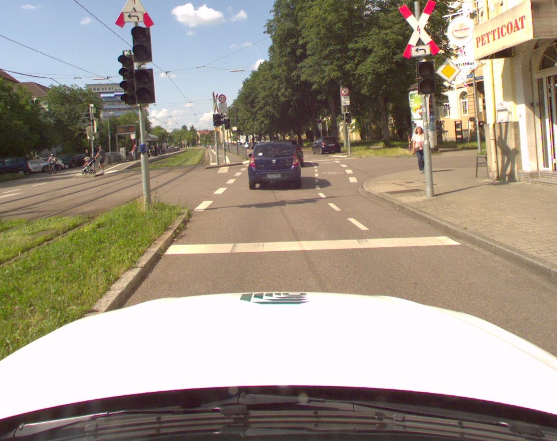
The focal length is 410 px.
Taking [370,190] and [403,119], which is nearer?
[370,190]

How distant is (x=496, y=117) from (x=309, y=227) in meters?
6.87

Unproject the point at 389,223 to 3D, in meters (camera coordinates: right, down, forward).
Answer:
(1.99, 0.01, 7.55)

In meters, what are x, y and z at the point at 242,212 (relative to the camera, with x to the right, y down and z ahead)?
(-0.80, -0.19, 8.98)

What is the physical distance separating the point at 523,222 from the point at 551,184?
358cm

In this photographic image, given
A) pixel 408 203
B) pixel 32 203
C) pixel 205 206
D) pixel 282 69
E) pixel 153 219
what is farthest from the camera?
pixel 282 69

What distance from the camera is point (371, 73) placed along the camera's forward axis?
85.4 feet

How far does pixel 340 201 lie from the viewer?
10.2m

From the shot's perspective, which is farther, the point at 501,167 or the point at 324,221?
the point at 501,167

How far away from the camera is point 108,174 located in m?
25.3

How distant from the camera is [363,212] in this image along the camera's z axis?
8.72 m

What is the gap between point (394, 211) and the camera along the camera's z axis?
28.8 feet

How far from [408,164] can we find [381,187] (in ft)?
27.3

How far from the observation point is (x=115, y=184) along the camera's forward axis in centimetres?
1704

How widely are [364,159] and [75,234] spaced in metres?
19.7

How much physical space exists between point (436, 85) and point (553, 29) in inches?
873

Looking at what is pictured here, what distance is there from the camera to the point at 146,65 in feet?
27.7

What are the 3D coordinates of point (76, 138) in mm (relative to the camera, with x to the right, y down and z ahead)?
(-32551, -12788, 63124)

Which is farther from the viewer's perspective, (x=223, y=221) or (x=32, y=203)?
(x=32, y=203)

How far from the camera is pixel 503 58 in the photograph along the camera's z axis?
32.8 ft

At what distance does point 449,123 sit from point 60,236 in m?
41.8

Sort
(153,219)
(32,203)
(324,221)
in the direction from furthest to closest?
(32,203) > (324,221) > (153,219)

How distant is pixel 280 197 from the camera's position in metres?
11.1
